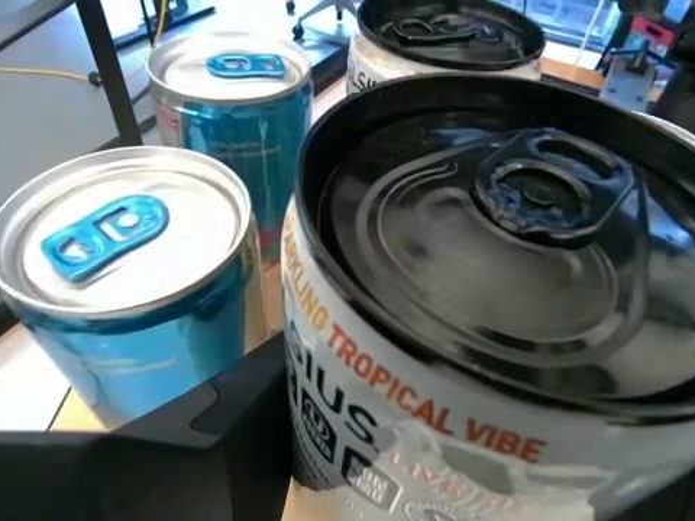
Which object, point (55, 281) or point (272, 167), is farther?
point (272, 167)

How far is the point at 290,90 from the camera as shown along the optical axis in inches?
5.73

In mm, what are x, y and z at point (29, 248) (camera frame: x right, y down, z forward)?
(-63, -2, 95)

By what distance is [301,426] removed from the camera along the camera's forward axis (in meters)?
0.071

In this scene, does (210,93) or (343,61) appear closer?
(210,93)

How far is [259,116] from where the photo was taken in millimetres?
143

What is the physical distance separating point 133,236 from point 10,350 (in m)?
0.241

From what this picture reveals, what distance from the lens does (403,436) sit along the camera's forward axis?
52 millimetres

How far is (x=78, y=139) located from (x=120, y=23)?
1.125 metres

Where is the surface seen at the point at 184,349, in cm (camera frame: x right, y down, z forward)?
(-3.4, 1.9, 10.0)

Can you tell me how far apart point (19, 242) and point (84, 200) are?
0.049 ft

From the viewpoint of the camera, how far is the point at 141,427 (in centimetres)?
6.2

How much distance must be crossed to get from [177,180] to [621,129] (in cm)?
9.1

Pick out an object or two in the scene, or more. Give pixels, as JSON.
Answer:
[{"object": "white canned beverage", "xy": [537, 313]}]

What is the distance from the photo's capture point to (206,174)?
112 millimetres

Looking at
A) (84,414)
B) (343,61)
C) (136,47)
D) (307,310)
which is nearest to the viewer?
(307,310)

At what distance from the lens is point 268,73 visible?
0.152 metres

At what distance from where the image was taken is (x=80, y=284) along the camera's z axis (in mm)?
89
